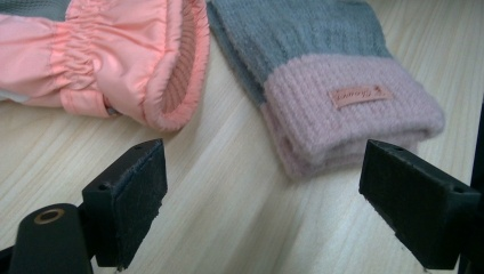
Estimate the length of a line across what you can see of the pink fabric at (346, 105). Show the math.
Real span: about 8.3 cm
Edge pixels: (268, 126), (420, 86)
Apparent span = sqrt((420 - 268)^2 + (126 - 86)^2) = 157 px
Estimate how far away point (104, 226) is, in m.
0.062
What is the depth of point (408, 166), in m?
0.072
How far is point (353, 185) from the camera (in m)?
0.143
